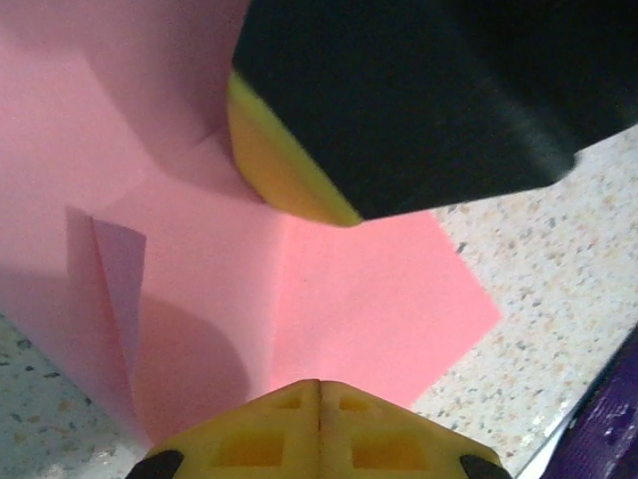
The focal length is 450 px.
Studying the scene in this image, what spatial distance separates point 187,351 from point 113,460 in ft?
0.099

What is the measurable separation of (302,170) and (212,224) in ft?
0.128

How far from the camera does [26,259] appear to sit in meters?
0.093

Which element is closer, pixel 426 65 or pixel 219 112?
pixel 426 65

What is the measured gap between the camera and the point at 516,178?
0.218 feet

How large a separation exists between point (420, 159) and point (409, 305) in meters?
0.080

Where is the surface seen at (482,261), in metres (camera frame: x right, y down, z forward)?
(0.057, 0.008, 0.156)

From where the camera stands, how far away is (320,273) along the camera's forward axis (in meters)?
0.126

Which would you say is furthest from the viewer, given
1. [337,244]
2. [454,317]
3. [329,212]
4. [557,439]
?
[557,439]

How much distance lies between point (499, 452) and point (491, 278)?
0.068m

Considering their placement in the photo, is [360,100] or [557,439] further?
[557,439]

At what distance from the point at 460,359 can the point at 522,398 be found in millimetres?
40

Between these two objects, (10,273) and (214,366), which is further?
(214,366)

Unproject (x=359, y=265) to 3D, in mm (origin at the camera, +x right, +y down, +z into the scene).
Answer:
(12, 8, 132)

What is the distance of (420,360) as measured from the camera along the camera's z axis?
0.480 feet

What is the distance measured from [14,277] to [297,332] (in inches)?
2.73

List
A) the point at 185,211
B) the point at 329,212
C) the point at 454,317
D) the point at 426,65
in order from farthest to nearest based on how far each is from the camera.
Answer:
the point at 454,317 → the point at 185,211 → the point at 329,212 → the point at 426,65

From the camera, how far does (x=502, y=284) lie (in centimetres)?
16.1

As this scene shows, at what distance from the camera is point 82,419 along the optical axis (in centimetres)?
10.0

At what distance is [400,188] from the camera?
0.075m

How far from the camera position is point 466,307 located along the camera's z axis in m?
0.154

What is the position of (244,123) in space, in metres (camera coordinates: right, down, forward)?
(-0.014, -0.021, 0.082)

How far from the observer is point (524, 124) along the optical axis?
0.063 m
